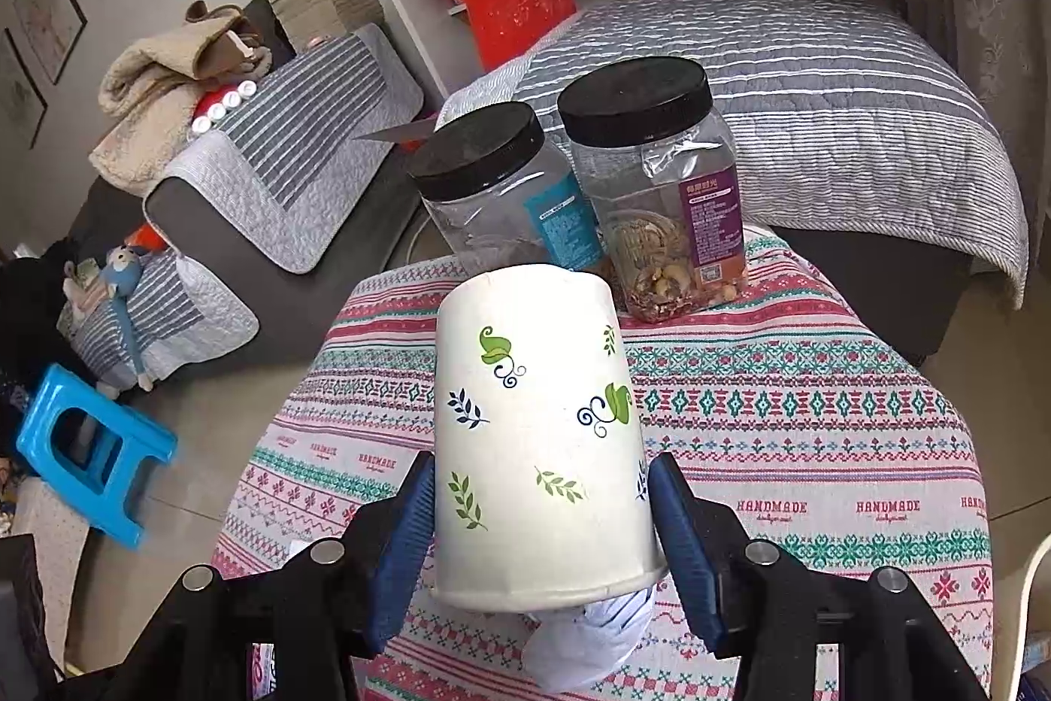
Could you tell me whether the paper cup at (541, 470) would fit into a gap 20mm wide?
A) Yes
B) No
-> B
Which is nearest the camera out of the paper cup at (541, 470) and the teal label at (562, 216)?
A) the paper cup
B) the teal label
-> A
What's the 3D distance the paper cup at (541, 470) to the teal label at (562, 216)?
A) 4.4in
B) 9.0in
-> B
